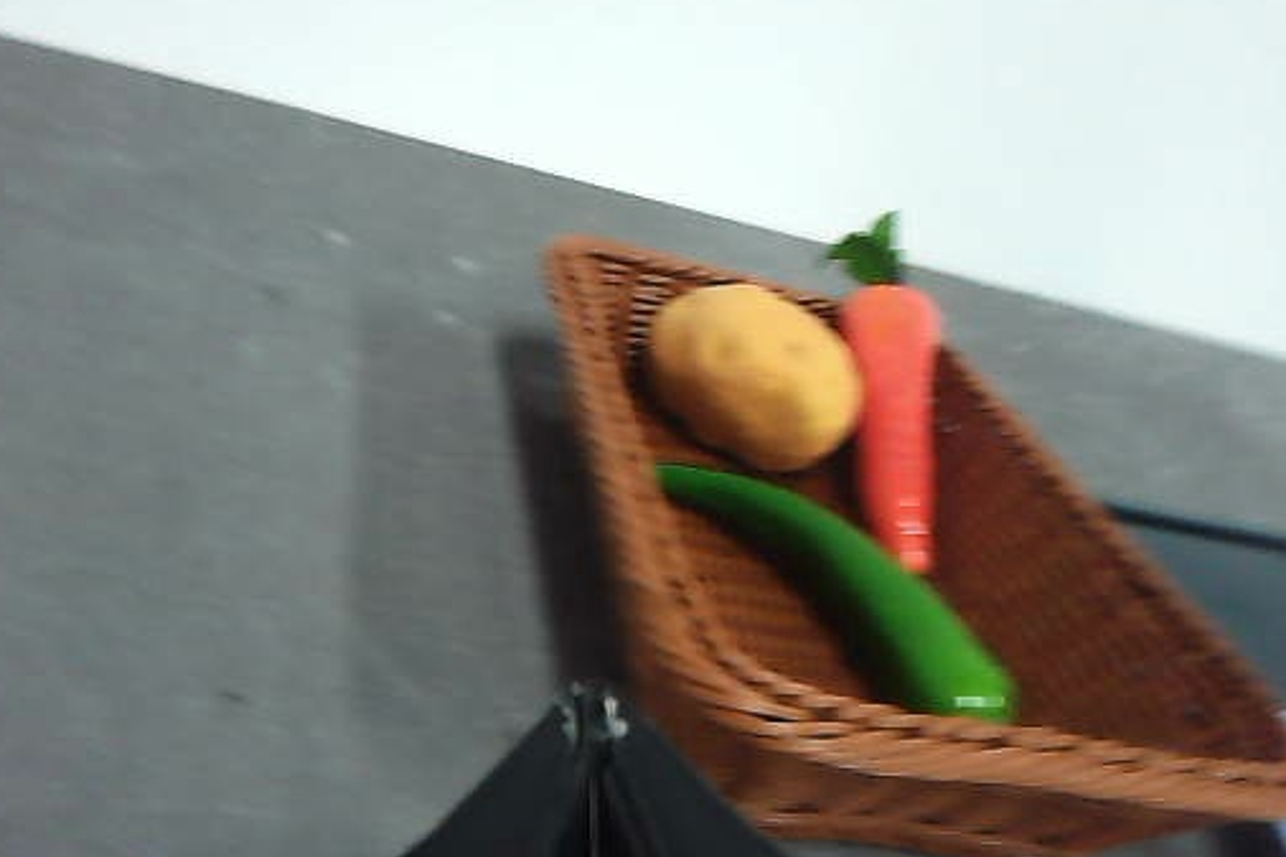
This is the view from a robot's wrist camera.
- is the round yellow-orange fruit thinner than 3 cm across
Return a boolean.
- false
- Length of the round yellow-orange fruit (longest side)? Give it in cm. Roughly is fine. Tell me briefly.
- About 9 cm.
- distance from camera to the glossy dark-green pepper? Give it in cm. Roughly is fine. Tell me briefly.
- About 37 cm.
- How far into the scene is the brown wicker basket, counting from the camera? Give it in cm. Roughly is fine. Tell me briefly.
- Estimated at 29 cm.
